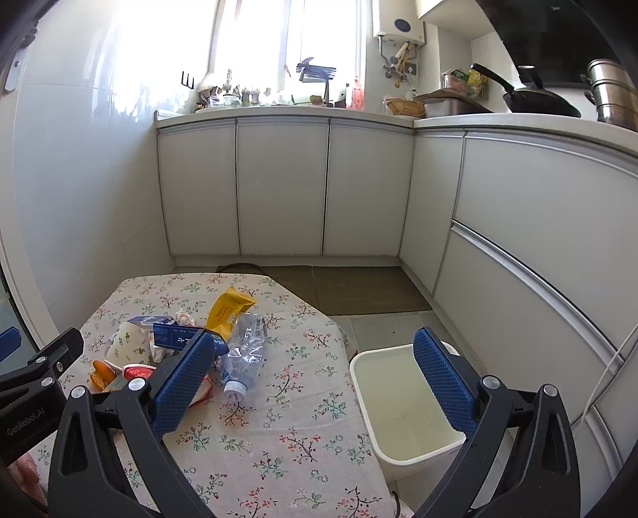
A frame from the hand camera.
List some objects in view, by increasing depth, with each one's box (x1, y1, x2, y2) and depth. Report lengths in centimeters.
- clear plastic bottle: [221, 313, 266, 403]; 32.9 cm
- blue cardboard box: [153, 323, 202, 351]; 34.0 cm
- white trash bin: [350, 344, 465, 482]; 44.9 cm
- yellow snack wrapper: [205, 286, 257, 341]; 46.0 cm
- wicker basket: [385, 98, 425, 117]; 97.5 cm
- pink plastic bottle: [350, 76, 364, 111]; 137.8 cm

